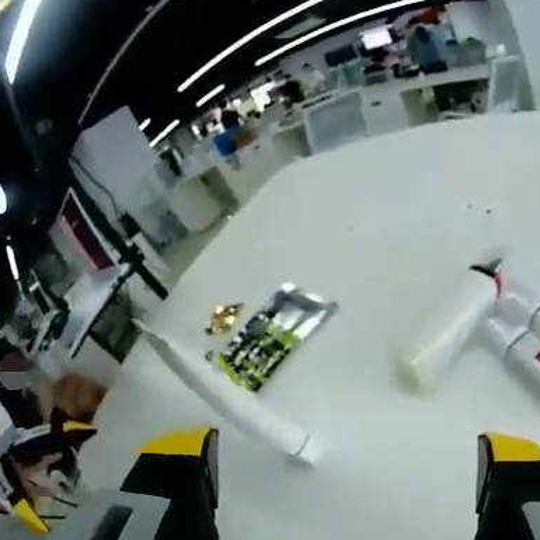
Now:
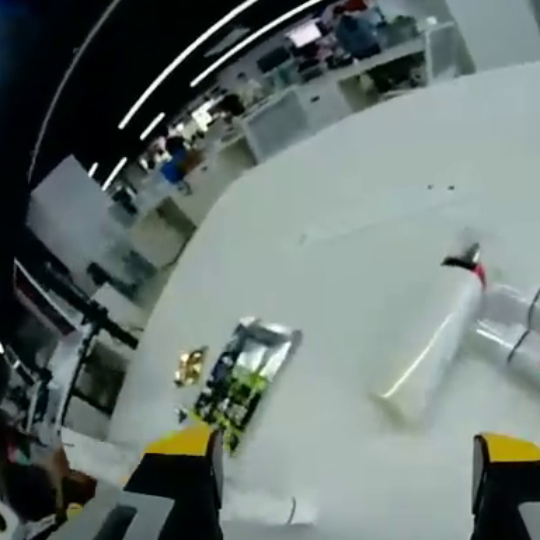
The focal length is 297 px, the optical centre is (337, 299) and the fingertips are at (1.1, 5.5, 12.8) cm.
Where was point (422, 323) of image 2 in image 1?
[444, 312]
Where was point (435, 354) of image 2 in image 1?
[451, 334]
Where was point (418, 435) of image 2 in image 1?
[429, 399]
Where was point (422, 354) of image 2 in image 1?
[441, 332]
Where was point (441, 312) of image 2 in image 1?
[460, 306]
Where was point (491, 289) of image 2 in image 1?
[504, 296]
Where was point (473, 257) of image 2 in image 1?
[495, 268]
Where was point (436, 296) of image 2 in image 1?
[459, 293]
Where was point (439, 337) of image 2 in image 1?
[456, 322]
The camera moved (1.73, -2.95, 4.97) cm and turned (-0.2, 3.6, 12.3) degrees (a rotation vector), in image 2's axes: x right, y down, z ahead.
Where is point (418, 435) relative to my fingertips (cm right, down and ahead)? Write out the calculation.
Same point in image 1: (429, 399)
Lens distortion: too large to triangulate
Estimated depth ≈ 19.6 cm
Right of the camera ≈ 6.0 cm
Down from the camera ≈ 10.0 cm
Offset = (right, down, depth) - fingertips = (6.0, 10.0, 19.6) - (1.1, 5.5, 12.8) = (4.9, 4.5, 6.8) cm
If I closed now, would that point be between the fingertips? no
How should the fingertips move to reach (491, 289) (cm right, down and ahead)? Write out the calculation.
Same point in image 1: (504, 296)
Lens distortion: too large to triangulate
Estimated depth ≈ 20.7 cm
Right of the camera ≈ 11.9 cm
Down from the camera ≈ -0.7 cm
Offset = (right, down, depth) - fingertips = (11.9, -0.7, 20.7) - (1.1, 5.5, 12.8) = (10.8, -6.2, 7.9) cm
If I closed now, would that point be between the fingertips? no
